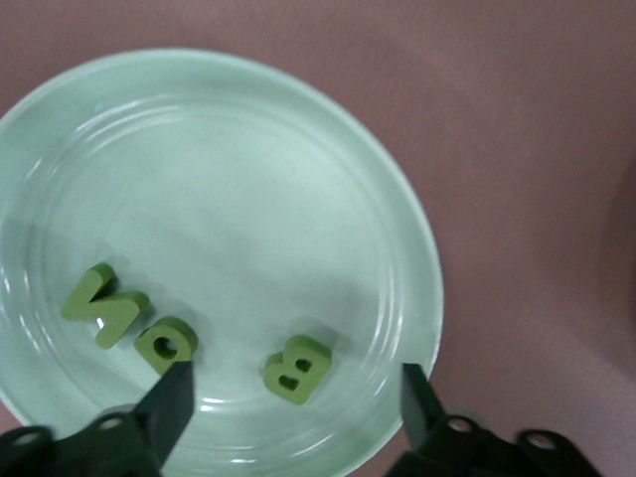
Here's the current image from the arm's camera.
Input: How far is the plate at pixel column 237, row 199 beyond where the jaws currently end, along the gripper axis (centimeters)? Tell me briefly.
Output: Close to 0.7 centimeters.
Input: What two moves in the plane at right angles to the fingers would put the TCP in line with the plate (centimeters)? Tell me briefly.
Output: Approximately 2.6 centimeters to the left and 8.0 centimeters up.
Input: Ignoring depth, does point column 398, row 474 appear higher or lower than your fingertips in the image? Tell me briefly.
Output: Point column 398, row 474 is lower in the image.
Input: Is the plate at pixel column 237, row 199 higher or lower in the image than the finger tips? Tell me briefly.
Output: The plate at pixel column 237, row 199 is higher in the image.
